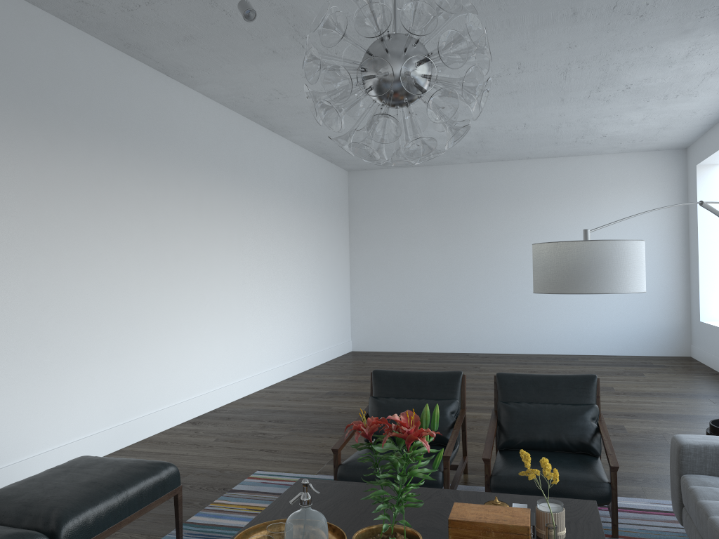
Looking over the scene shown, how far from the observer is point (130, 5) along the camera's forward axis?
4.26 m

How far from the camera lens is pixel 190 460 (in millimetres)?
4619

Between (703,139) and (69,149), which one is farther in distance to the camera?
(703,139)

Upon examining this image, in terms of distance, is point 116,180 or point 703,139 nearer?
point 116,180

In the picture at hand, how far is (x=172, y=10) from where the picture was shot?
4.34 metres

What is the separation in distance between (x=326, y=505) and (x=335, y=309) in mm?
7797

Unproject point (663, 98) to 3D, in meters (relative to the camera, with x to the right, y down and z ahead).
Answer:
(3.32, -1.87, 6.81)

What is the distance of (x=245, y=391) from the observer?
7.09 m

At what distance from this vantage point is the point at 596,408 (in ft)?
12.3

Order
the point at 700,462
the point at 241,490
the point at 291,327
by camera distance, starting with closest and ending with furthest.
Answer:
the point at 700,462 → the point at 241,490 → the point at 291,327

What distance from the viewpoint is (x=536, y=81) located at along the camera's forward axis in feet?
20.0

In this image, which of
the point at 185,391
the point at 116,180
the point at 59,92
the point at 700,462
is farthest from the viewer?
the point at 185,391

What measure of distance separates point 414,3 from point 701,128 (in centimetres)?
809

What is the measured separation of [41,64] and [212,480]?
3.06m

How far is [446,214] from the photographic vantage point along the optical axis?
1068cm

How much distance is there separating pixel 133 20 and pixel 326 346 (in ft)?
20.5

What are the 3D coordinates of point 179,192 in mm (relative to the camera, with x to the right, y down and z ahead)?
(-1703, -727, 5888)

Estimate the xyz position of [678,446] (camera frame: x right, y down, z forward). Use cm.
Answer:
(151, 84, 295)

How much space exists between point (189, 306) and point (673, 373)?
6.16 metres

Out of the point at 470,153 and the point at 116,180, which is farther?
the point at 470,153

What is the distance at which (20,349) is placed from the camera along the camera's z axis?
4051mm

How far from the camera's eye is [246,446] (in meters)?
4.99

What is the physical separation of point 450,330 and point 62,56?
7.66 m
